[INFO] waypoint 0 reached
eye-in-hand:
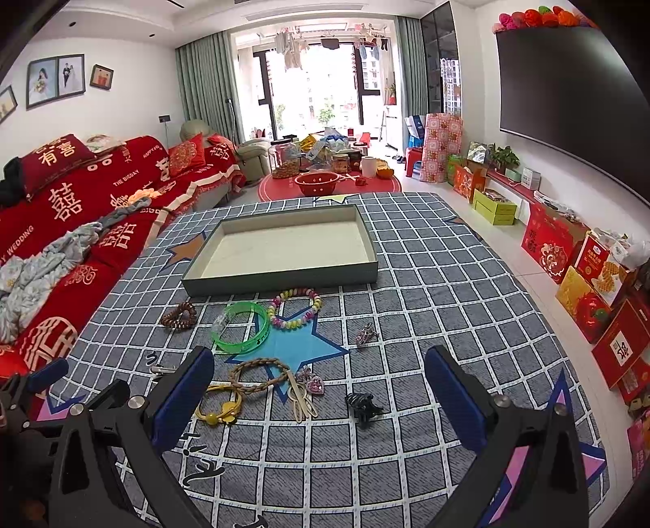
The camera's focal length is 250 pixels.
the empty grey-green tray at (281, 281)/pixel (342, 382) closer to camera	pixel (342, 382)
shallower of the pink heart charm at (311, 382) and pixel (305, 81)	pink heart charm at (311, 382)
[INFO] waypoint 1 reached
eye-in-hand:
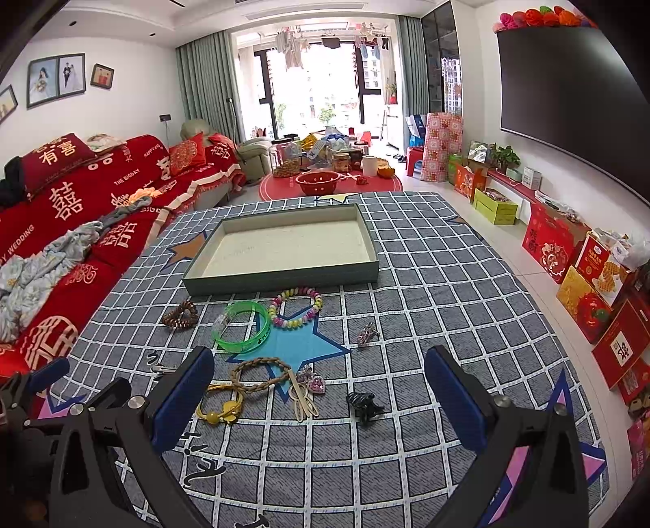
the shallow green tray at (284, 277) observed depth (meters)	0.34
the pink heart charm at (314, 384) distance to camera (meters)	0.23
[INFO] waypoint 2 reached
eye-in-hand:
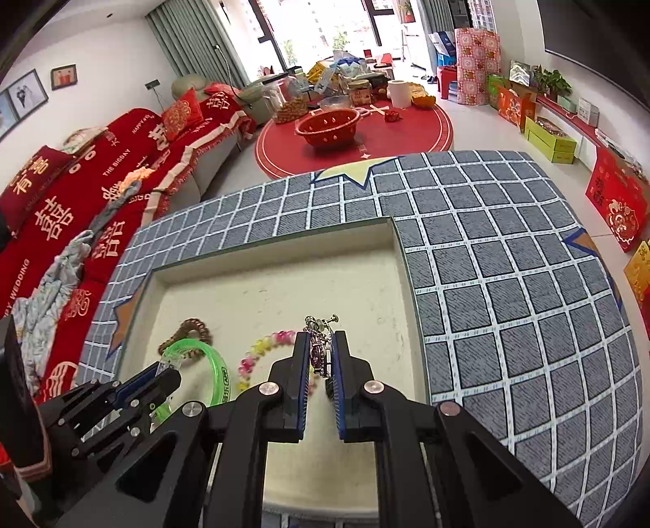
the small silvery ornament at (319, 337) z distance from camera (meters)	0.13
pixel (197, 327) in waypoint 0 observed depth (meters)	0.31
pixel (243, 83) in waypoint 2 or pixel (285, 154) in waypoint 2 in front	pixel (285, 154) in waypoint 2
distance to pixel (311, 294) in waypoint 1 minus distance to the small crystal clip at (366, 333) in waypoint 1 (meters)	0.07
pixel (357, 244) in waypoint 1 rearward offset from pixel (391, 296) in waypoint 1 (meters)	0.11
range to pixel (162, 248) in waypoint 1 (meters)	0.51
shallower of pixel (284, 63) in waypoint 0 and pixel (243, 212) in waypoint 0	pixel (243, 212) in waypoint 0
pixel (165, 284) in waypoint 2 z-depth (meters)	0.28
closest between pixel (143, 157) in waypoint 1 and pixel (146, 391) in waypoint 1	pixel (146, 391) in waypoint 1
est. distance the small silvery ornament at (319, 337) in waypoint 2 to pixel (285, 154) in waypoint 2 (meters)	0.69
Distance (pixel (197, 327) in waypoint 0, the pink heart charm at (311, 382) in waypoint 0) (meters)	0.18
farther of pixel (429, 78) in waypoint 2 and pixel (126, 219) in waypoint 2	pixel (429, 78) in waypoint 2
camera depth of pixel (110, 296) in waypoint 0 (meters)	0.38
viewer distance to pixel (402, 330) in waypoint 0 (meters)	0.27
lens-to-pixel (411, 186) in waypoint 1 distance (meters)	2.26
